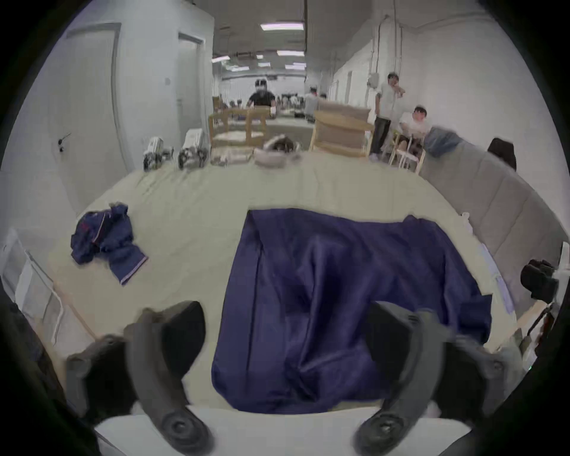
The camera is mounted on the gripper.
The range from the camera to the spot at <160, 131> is 1.705 m.
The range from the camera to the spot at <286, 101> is 5.513 m.
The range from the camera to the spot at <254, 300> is 0.267 m.
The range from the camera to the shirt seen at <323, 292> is 0.255 m.
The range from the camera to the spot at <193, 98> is 2.206 m.
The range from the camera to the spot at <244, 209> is 0.465 m.
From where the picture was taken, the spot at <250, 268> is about 0.312 m away.
